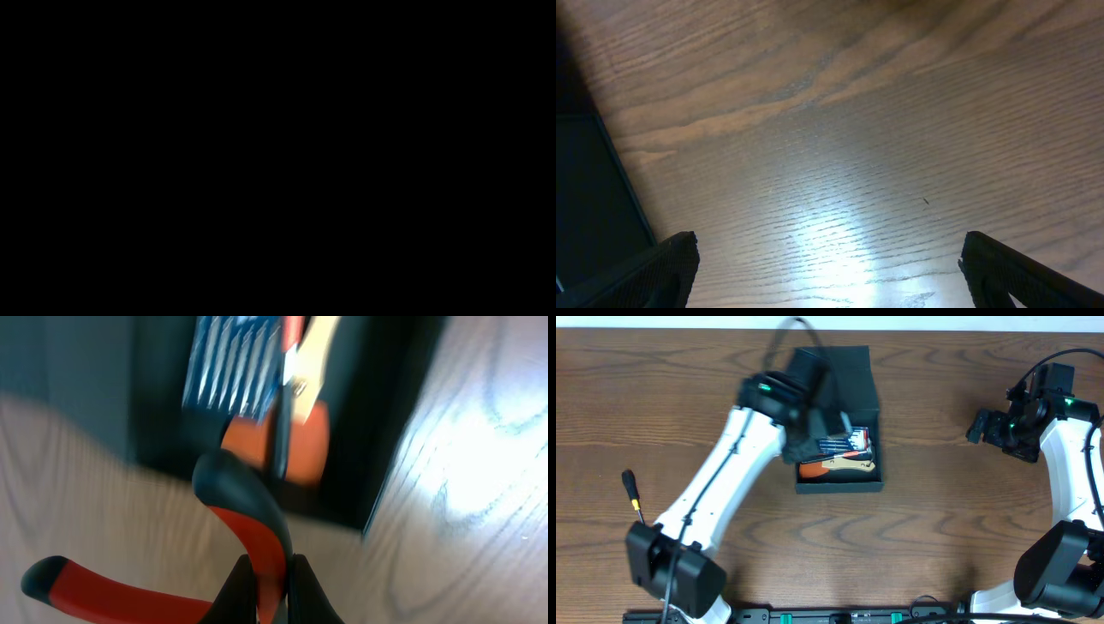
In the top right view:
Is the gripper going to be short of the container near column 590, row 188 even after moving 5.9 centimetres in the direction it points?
yes
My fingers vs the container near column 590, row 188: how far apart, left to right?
For the container near column 590, row 188: 20.0 centimetres to the left.
